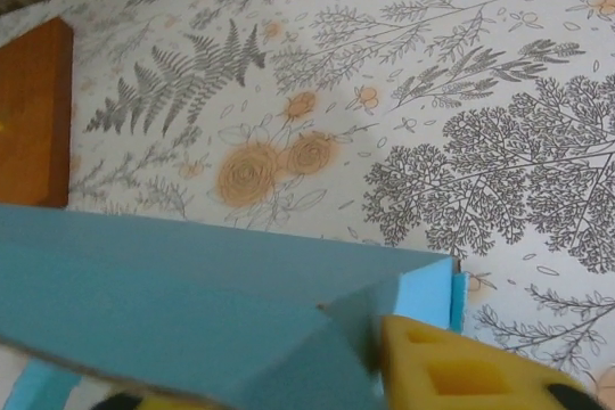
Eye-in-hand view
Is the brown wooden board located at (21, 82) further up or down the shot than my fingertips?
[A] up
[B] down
A
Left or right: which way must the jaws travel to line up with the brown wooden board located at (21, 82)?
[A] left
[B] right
A
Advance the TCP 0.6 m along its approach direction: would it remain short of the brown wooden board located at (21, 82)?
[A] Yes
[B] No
B
